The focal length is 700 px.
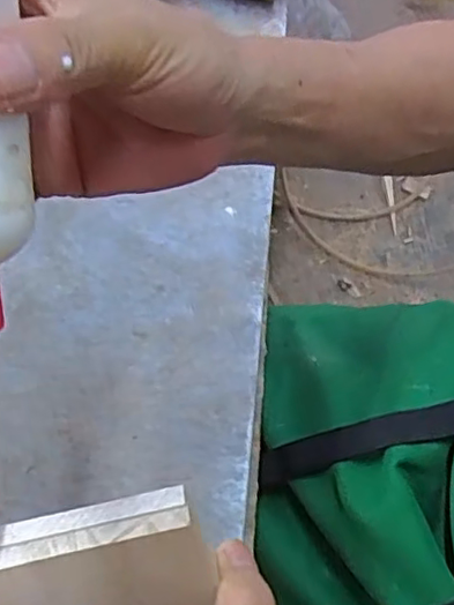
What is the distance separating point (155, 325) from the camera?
458 millimetres

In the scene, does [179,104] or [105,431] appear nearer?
[179,104]

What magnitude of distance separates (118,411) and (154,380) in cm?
2.8

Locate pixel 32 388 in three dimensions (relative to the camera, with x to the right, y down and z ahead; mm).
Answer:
(-117, 52, 443)

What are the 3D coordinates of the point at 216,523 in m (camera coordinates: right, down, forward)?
(-0.005, 0.125, 0.403)

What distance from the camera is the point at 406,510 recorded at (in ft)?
1.37

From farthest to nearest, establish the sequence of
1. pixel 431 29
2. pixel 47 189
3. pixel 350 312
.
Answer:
pixel 350 312
pixel 431 29
pixel 47 189

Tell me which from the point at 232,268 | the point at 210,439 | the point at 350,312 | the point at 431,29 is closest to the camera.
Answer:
the point at 431,29

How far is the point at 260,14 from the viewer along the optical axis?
55.2 centimetres

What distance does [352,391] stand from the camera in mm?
487

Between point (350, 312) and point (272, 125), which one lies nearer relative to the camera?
point (272, 125)

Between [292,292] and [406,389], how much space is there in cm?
70.4

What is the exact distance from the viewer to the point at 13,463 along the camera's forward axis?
42.5 cm

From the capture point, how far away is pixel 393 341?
518 millimetres

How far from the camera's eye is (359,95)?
304 mm

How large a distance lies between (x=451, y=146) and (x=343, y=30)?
3.821 ft

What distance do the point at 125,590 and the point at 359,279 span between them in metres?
0.98

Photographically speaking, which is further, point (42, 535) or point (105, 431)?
point (105, 431)

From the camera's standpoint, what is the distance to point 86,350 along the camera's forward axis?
45.5 cm

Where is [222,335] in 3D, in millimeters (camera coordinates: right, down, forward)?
(-2, 21, 451)

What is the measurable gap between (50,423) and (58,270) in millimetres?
103

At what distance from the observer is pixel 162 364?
1.451ft

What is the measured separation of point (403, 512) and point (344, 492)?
0.04 meters
